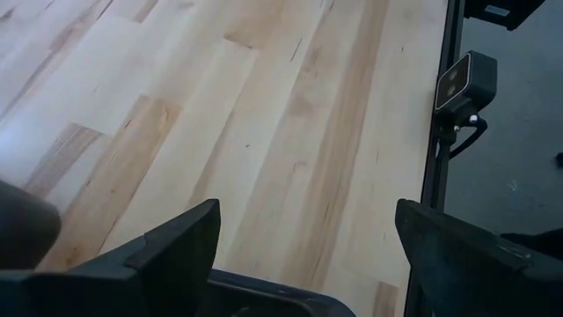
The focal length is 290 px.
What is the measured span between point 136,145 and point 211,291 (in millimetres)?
141

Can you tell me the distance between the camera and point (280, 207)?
0.240m

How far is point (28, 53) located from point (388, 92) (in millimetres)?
361

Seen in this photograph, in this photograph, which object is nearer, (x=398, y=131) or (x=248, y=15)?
(x=398, y=131)

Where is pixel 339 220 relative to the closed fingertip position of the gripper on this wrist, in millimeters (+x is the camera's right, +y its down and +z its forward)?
(37, 31, 130)

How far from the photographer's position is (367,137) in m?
0.271

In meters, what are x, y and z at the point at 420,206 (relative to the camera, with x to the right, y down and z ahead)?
(0.046, 0.015, 0.096)

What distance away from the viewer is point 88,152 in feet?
0.805

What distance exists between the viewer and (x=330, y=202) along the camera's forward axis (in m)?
0.245

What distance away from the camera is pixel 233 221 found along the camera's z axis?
9.18 inches

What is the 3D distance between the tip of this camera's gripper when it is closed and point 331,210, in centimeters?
13.8

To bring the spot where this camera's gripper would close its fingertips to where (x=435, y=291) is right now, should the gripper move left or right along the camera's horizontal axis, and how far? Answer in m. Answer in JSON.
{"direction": "right", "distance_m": 0.035}

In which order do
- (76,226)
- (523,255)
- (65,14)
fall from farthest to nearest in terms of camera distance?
(65,14)
(76,226)
(523,255)

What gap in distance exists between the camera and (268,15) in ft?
1.050

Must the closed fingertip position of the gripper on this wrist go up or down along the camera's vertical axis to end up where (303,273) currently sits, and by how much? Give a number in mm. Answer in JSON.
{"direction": "down", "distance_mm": 68}

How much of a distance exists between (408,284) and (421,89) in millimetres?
193

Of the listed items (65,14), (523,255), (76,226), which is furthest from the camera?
(65,14)

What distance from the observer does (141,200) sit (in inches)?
9.20

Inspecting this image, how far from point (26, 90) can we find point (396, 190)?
353 millimetres

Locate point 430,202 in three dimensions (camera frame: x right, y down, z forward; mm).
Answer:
(130, 37, 252)

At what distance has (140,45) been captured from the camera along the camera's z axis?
0.956 ft

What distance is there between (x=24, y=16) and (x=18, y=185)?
189 millimetres

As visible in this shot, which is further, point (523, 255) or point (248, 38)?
point (248, 38)

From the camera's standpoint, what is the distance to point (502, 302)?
61 millimetres

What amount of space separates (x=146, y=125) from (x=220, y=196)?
9.7 cm

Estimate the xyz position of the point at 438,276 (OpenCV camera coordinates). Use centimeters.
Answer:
(4.5, 3.3, 8.2)

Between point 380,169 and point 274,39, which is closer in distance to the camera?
point 380,169
